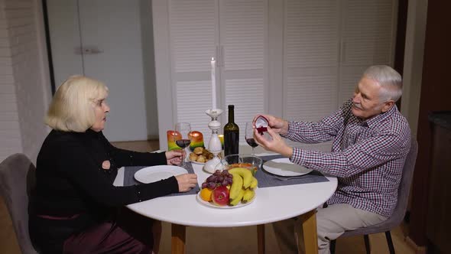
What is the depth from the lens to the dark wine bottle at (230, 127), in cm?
206.1
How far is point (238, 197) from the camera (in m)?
1.64
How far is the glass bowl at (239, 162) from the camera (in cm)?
195.3
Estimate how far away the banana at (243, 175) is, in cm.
171.8
